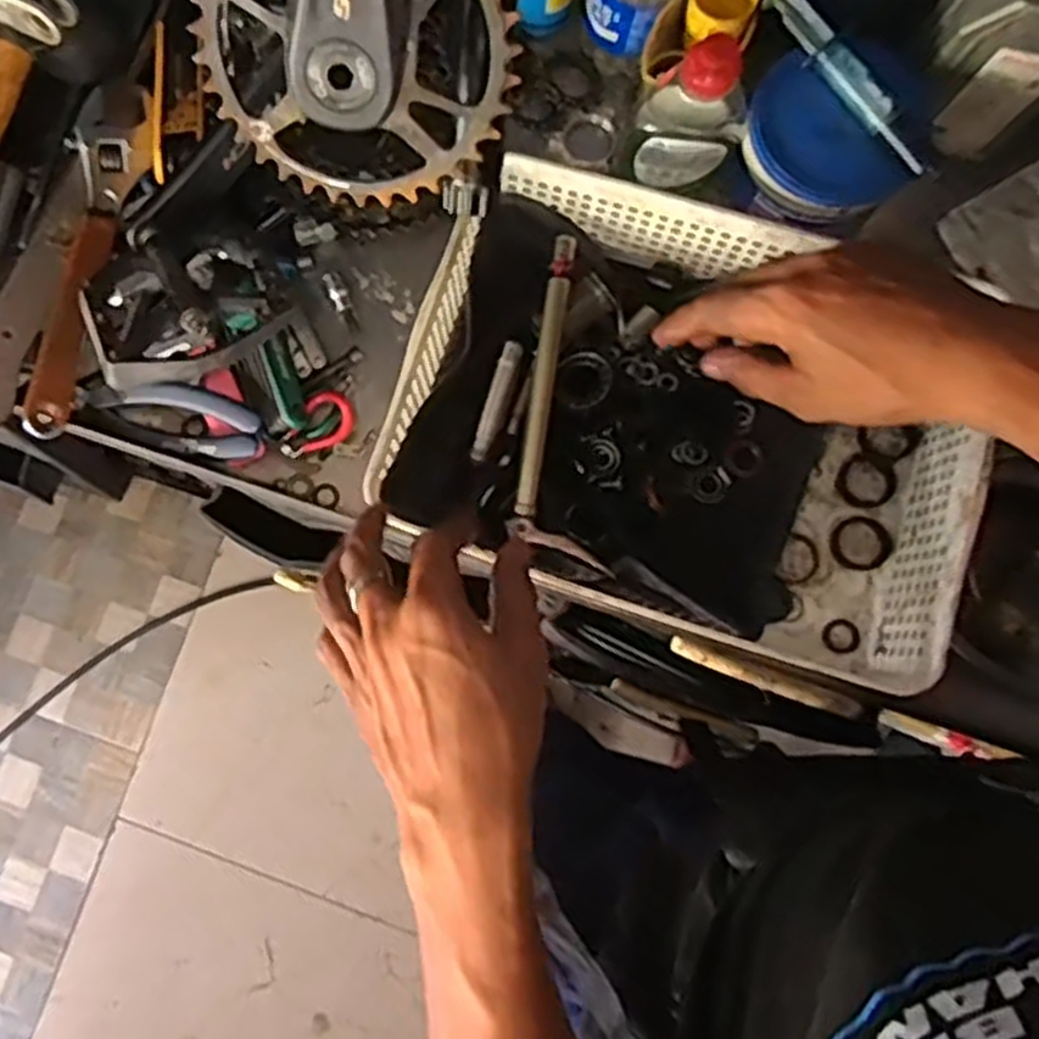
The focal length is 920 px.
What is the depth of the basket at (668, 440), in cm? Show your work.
Edge pixels: (415, 326), (988, 496)
True span ≈ 36.7 cm
Span in pixels = √((988 - 415)² + (496 - 326)²) = 598 px
Distance from the camera = focal length · true span / span in pixels = 920 · 36.7 / 598 = 56.5 cm
